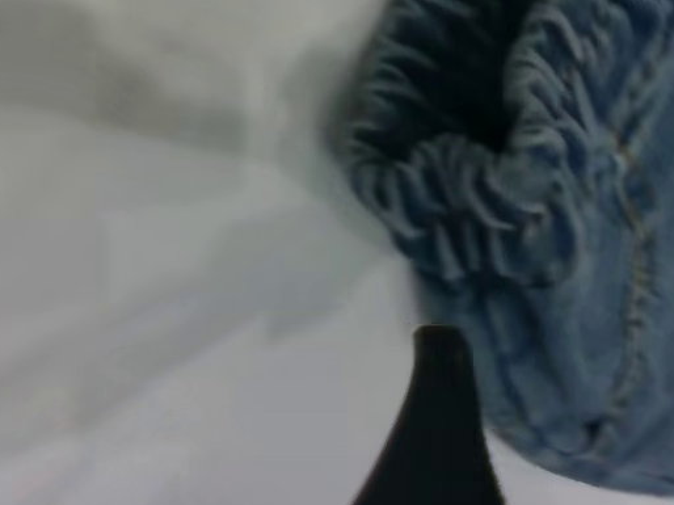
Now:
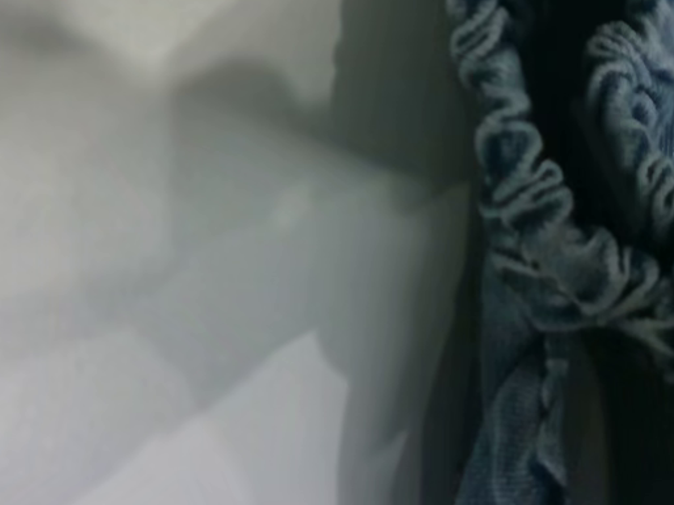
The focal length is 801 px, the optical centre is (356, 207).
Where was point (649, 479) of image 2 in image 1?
on the gripper
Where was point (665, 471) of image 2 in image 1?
on the gripper
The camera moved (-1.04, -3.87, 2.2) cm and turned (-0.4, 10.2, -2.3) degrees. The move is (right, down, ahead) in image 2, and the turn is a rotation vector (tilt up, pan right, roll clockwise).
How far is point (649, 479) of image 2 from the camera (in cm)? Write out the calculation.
Same point in image 1: it moves with the camera, so can't triangulate
Estimated depth: about 8.6 cm
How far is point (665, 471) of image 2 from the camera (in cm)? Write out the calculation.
Same point in image 1: it moves with the camera, so can't triangulate
Estimated depth: about 8.8 cm
